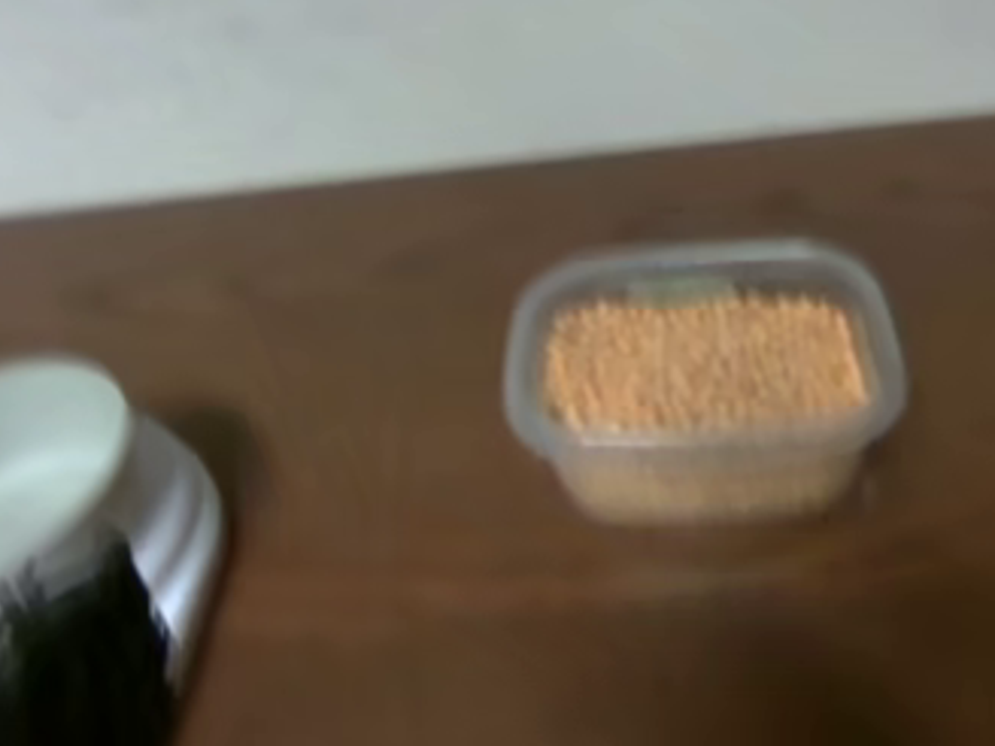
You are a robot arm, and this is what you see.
Should the camera pan right to bring the scale at pixel [165, 501] to the centre of the shot? Answer: No.
Suppose someone pokes the scale at pixel [165, 501] so it slides left in the picture; does it go toward the centre or away from the centre of the frame? Answer: Away from the centre.
